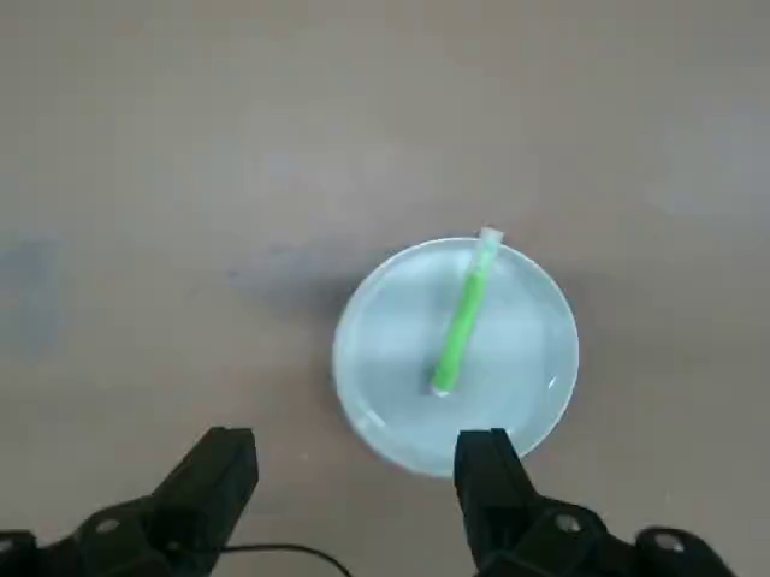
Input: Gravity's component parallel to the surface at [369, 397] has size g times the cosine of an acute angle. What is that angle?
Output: 80°
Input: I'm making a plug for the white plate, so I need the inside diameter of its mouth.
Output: 0.175 m
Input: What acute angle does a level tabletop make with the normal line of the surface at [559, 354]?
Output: 72°
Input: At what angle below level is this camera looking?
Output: 85°
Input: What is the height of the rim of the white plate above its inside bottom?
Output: 0.011 m
